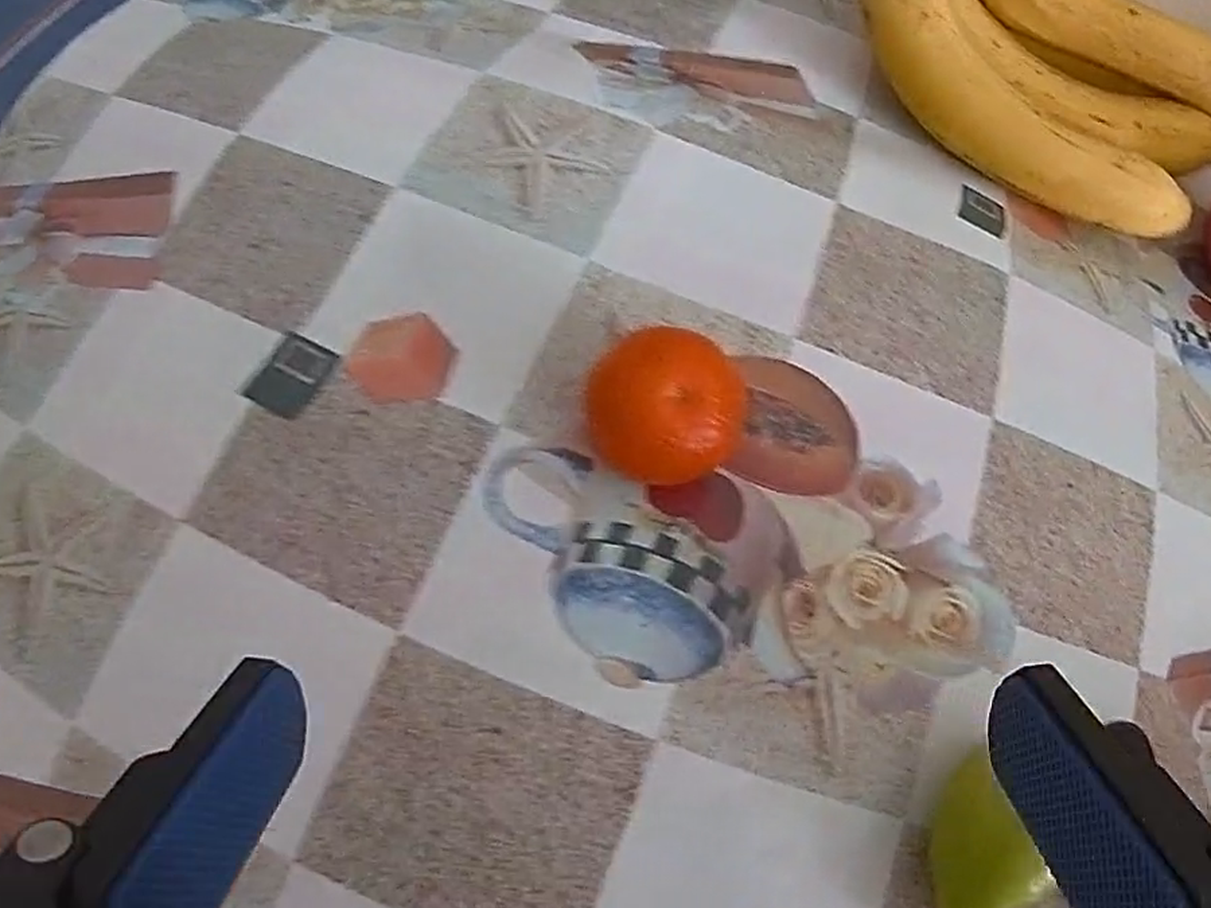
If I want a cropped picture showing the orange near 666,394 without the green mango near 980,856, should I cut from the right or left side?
right
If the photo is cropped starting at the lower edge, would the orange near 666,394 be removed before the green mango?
no
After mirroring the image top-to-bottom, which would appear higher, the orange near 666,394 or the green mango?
the green mango
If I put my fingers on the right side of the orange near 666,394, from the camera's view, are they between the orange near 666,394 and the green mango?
yes
